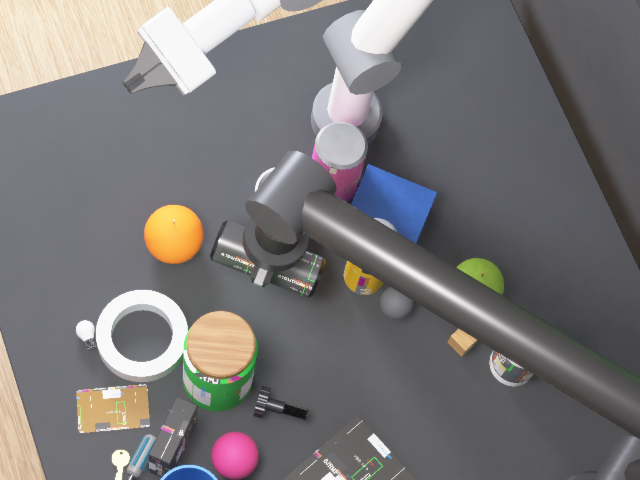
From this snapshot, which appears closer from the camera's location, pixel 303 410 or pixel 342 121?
pixel 303 410

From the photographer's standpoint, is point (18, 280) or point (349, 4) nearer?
point (18, 280)

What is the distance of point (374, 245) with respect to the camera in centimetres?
147.6

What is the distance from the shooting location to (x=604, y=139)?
6.464 feet

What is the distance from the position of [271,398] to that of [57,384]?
0.263m

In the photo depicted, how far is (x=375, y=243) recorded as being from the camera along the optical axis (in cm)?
147.6

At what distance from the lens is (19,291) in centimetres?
178.2

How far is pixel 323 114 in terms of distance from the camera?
73.99 inches

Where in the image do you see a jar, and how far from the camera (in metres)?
[219,361], 1.624 metres

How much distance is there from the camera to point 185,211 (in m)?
1.778

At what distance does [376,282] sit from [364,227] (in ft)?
1.011

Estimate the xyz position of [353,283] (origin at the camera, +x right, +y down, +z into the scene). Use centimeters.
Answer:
(4.2, 5.5, 179.8)

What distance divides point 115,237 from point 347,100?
1.130 ft

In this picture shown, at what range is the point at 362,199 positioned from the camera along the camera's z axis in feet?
5.964

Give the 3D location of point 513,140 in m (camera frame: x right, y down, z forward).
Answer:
(0.263, -0.135, 1.931)

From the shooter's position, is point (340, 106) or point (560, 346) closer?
point (560, 346)

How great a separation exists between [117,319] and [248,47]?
1.417ft

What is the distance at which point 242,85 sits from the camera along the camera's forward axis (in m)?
1.924

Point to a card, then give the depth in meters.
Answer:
(113, 408), 1.736 meters
